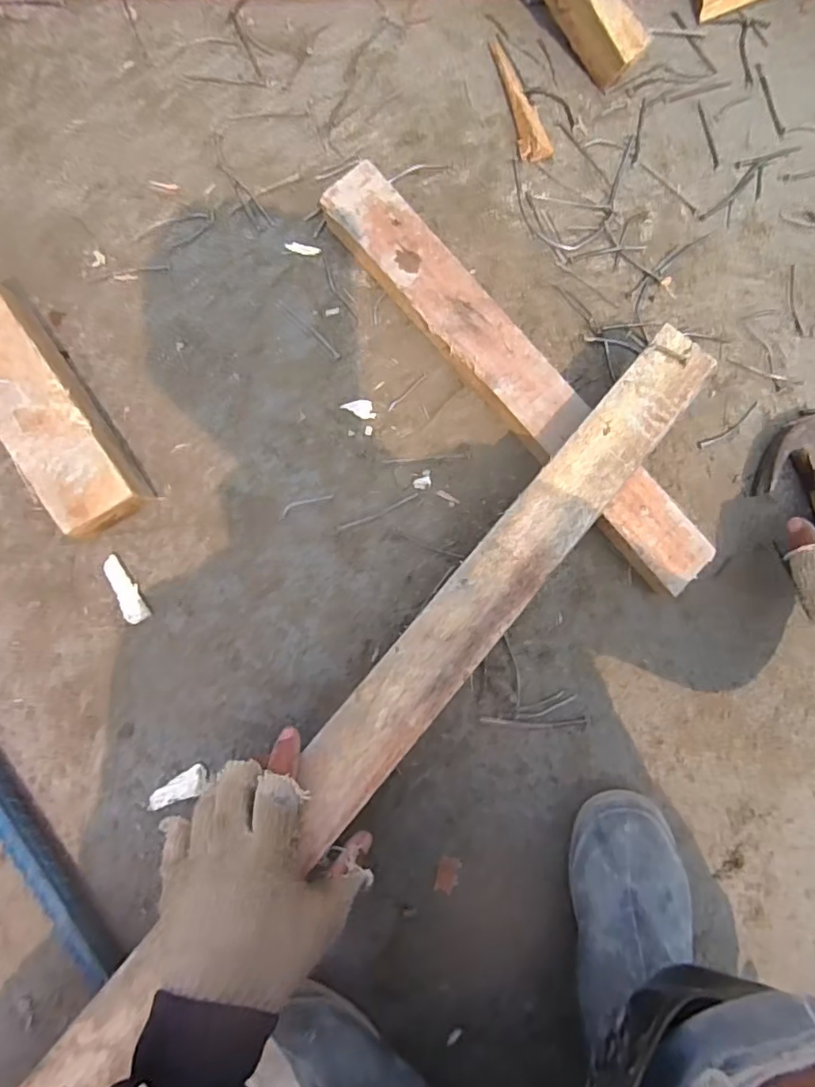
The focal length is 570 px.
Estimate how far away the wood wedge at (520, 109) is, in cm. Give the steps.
Endpoints: (490, 41), (542, 162)
True span ≈ 12.6 cm
Apparent span = √((542 - 490)² + (162 - 41)²) = 132 px
Depth = focal length · true span / apparent span = 570 · 12.6 / 132 = 54.4 cm
